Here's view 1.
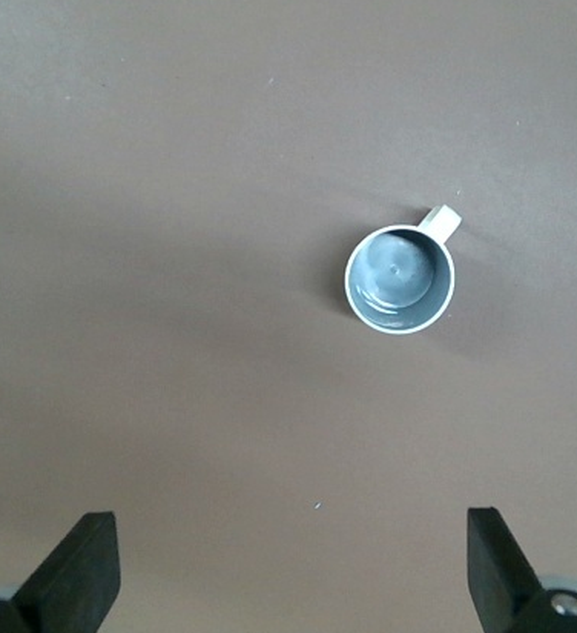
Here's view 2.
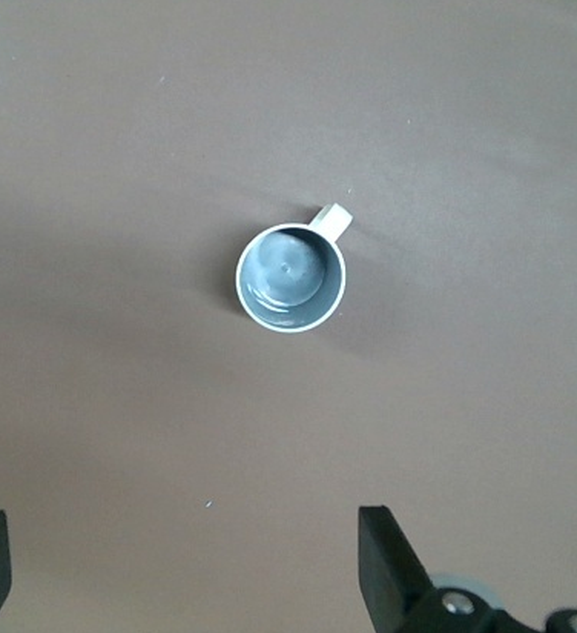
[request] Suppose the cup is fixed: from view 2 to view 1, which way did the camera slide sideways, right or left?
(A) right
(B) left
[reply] B
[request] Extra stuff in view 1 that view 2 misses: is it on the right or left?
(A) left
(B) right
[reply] A
